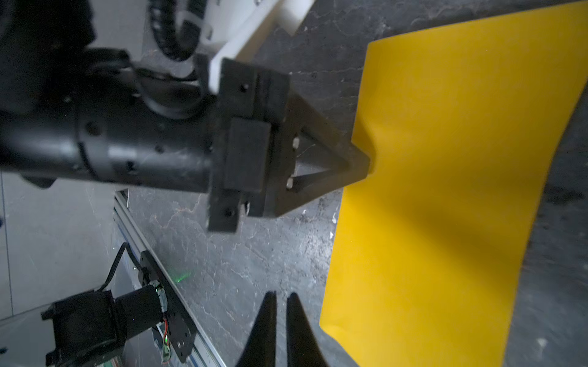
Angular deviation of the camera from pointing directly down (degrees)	34°
